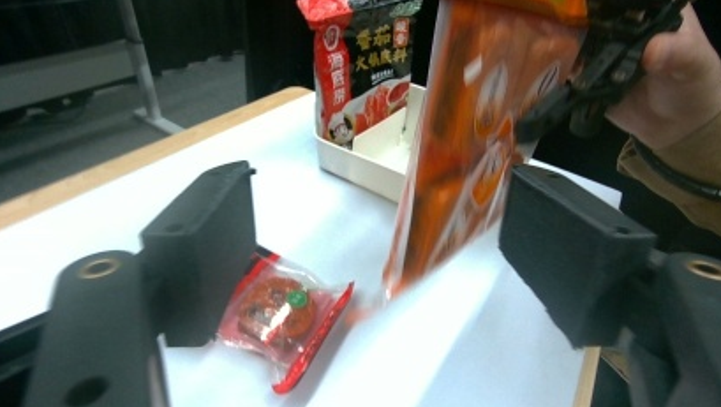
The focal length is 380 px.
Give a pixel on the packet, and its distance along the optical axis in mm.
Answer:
(282, 312), 302 mm

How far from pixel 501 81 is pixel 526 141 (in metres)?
0.074

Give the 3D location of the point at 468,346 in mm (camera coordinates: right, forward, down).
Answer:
(89, 319, 119)

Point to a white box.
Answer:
[371,159]

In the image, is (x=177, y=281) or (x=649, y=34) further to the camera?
(x=649, y=34)

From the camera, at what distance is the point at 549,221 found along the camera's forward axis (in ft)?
0.284

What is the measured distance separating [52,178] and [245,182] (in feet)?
6.003

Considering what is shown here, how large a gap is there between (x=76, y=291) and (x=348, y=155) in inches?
15.45

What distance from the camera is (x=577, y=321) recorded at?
80 mm

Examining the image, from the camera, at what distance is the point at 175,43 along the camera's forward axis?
228.0 cm

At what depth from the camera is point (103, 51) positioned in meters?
1.564

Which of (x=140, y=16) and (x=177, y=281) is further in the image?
(x=140, y=16)

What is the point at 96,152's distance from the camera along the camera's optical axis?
1.657 meters

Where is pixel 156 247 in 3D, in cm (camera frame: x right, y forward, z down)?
(-3.9, 7.3, 0.8)

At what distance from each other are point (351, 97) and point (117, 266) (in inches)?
16.10

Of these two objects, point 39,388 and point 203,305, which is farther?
point 203,305

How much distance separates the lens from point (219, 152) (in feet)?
1.686

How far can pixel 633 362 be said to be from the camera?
70 millimetres

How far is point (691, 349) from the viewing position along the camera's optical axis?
2.13 inches
